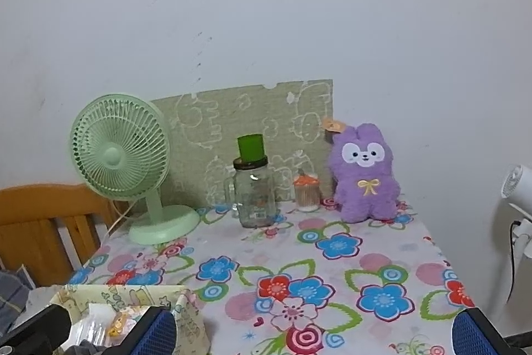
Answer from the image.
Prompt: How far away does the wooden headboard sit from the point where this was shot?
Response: 78.0 cm

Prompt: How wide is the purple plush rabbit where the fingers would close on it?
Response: 12.0 cm

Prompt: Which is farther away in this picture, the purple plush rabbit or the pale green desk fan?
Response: The purple plush rabbit

